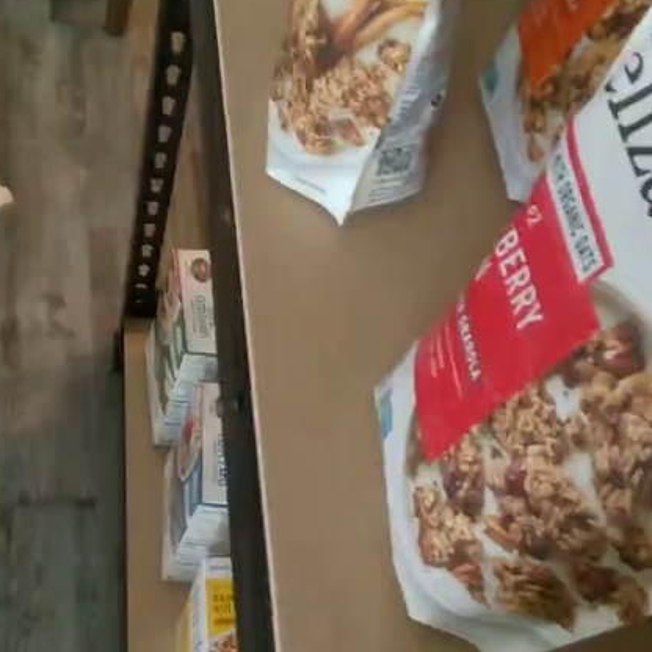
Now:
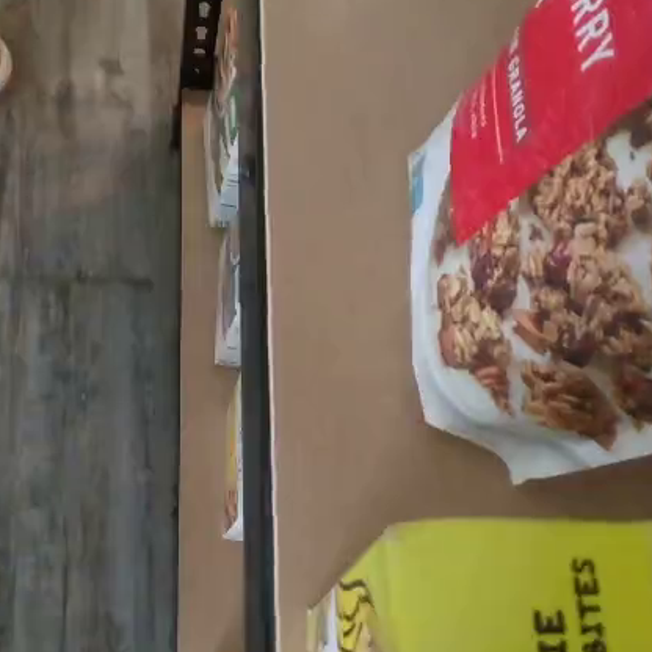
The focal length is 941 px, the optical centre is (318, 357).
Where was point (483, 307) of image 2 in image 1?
[456, 514]
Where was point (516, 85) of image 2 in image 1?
[467, 337]
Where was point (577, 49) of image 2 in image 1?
[513, 313]
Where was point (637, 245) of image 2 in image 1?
[578, 461]
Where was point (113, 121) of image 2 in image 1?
[57, 350]
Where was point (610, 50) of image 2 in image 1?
[539, 315]
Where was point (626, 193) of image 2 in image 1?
[564, 421]
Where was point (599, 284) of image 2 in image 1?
[551, 492]
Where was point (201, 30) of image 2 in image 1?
[143, 267]
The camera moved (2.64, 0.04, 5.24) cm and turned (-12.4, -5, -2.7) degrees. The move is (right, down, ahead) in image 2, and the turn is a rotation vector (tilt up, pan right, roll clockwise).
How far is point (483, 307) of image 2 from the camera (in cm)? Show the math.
Same point in image 1: (456, 514)
Lens distortion: small
Corrected for the turn = (456, 514) rotated by (12.4, 5, 2.7) degrees = (536, 318)
Disparity in x = 536 - 483 = 53 px
Pixels from centre = 536 - 318 = 218 px
Depth = (focal length × move right - pixels from centre × move ahead) / disparity = (941 × 2.64 - 218 × 5.24) / 53 = (2484.24 - 1142.32) / 53 = 1341.92 / 53 = 25.3 cm
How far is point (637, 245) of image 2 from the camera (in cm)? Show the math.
Same point in image 1: (578, 461)
Lens distortion: small
Corrected for the turn = (578, 461) rotated by (12.4, 5, 2.7) degrees = (668, 271)
Disparity in x = 668 - 637 = 31 px
Pixels from centre = 668 - 318 = 350 px
Depth = (focal length × move right - pixels from centre × move ahead) / disparity = (941 × 2.64 - 350 × 5.24) / 31 = (2484.24 - 1834) / 31 = 650.24 / 31 = 21.0 cm
